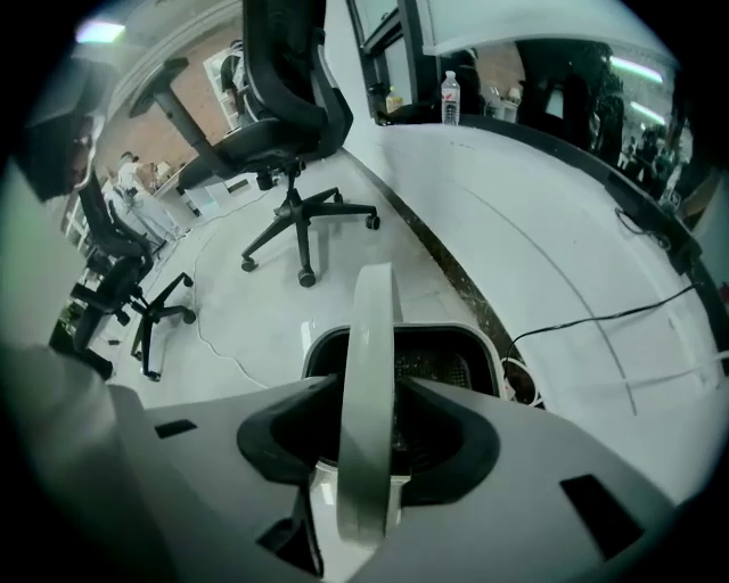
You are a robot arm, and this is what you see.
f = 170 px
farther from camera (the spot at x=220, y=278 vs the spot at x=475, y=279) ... The spot at x=220, y=278
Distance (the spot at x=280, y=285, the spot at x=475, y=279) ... 68.1cm
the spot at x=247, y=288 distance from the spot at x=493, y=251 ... 88.7cm
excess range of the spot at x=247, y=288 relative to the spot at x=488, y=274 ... 33.4cm
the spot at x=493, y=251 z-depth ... 30.9cm
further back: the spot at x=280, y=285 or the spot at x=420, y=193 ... The spot at x=280, y=285
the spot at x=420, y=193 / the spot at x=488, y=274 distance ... 36.5cm
